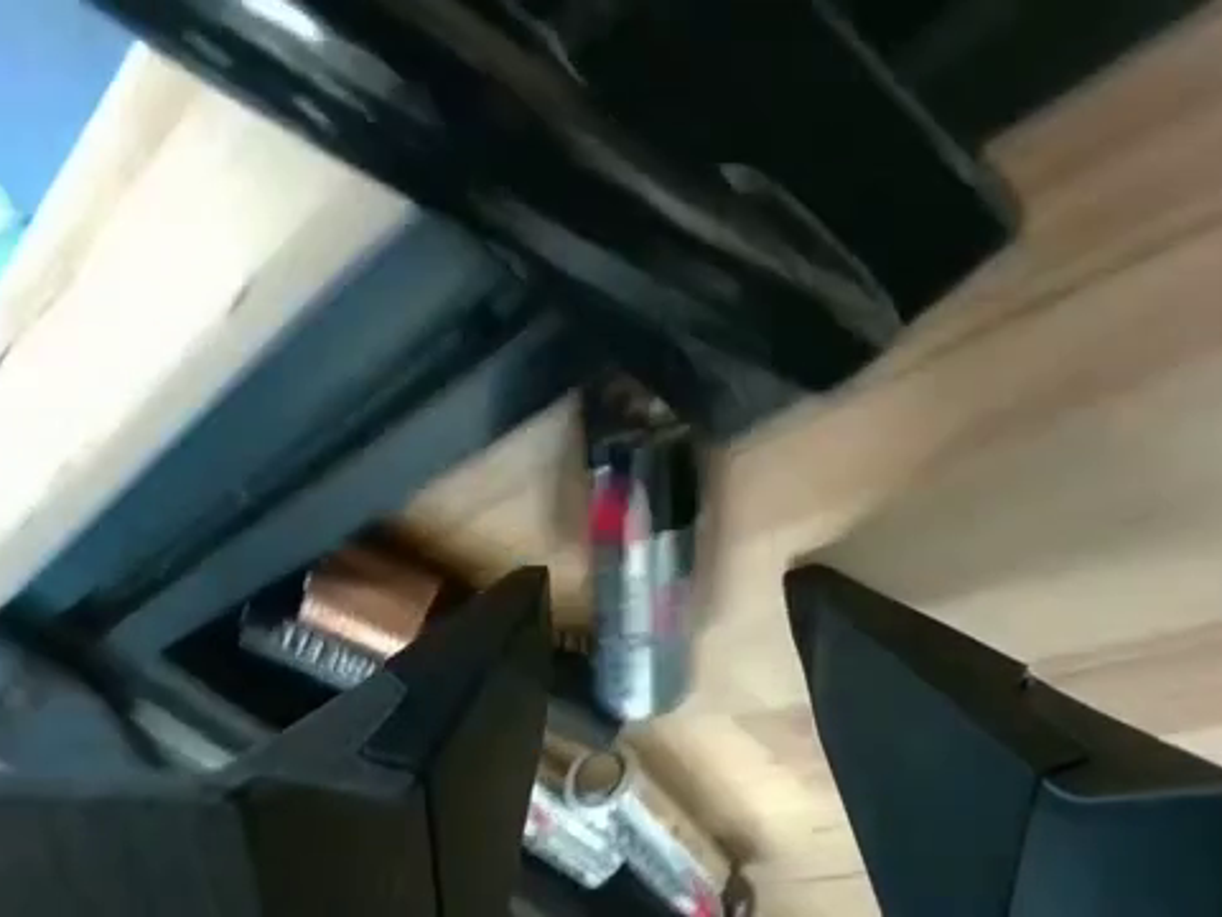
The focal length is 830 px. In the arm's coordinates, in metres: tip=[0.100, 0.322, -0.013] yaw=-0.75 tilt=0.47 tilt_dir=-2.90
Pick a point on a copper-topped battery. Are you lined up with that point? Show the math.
Copper-topped battery: at (357, 612)
Going straight down, the gripper lands at: (689, 610)
Gap right in the image ≈ -0.040 m
Gap up in the image ≈ 0.004 m
Image right, in the arm's axes = (cos(yaw), sin(yaw)) = (cos(-0.75), sin(-0.75)) = (0.732, -0.682)
Image up, in the arm's axes = (-sin(yaw), cos(yaw)) = (0.682, 0.732)
Move = gap right × image right + gap up × image up = -0.040 × (0.732, -0.682) + 0.004 × (0.682, 0.732) = (-0.027, 0.030) m
Target = tip + move = (0.100, 0.322) + (-0.027, 0.030) = (0.073, 0.352) m
Length of the move = √((-0.027)² + 0.030²) = 0.040 m
Lined up (within 0.02 m)? 0.040 ≥ 0.02, so no
